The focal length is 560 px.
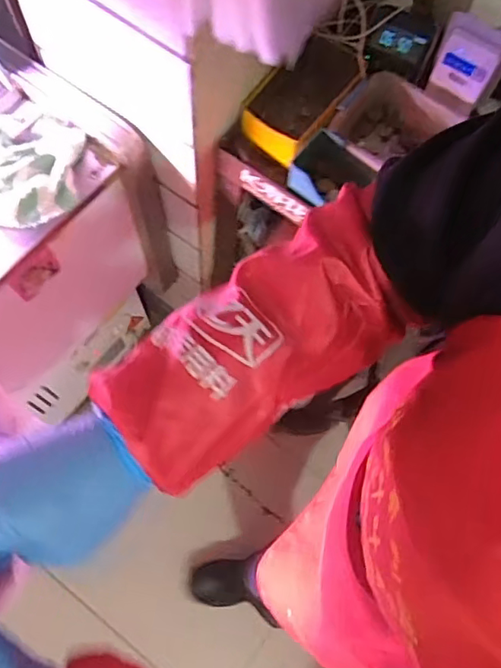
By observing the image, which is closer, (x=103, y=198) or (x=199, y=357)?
(x=199, y=357)

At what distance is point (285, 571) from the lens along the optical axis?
77.2cm

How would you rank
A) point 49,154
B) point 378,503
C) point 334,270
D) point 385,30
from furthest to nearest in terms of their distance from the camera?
1. point 385,30
2. point 49,154
3. point 378,503
4. point 334,270

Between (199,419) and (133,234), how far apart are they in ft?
2.38

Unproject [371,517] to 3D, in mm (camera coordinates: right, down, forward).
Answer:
(95, 145, 443)

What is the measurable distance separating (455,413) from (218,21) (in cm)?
45.4

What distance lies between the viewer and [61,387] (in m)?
1.27

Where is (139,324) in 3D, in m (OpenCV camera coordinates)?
(-0.287, -0.024, 1.433)

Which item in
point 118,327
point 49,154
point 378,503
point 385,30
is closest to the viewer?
point 378,503

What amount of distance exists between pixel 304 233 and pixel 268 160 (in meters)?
0.41

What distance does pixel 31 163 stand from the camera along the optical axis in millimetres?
740

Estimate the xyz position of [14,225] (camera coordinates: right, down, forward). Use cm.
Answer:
(-31.7, -14.6, 74.6)

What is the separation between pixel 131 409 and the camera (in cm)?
32.2

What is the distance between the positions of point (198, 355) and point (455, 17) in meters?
0.66

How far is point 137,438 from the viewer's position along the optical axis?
0.32 m

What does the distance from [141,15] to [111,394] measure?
1.534 feet

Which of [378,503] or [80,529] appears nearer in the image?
[80,529]

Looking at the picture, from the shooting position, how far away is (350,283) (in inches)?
14.41

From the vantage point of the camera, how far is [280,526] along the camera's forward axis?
1389 mm

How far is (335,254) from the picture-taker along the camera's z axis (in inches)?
14.20

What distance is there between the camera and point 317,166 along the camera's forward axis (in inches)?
29.04

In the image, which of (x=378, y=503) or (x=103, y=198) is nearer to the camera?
(x=378, y=503)

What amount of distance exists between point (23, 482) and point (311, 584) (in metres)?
0.52
